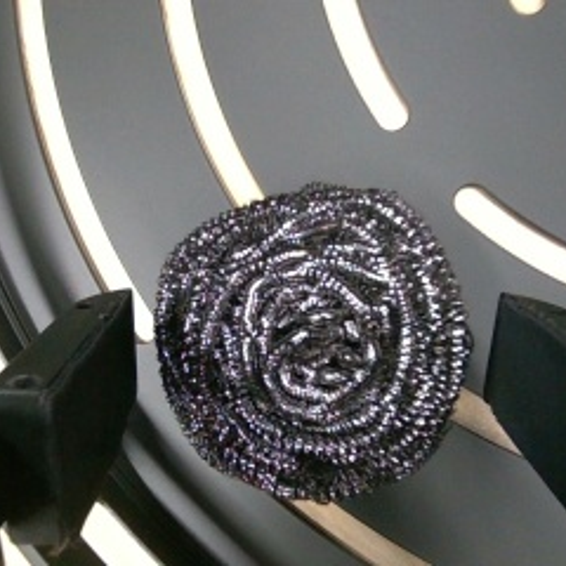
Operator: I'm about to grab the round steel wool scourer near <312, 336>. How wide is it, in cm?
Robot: About 5.7cm, judging by the image.
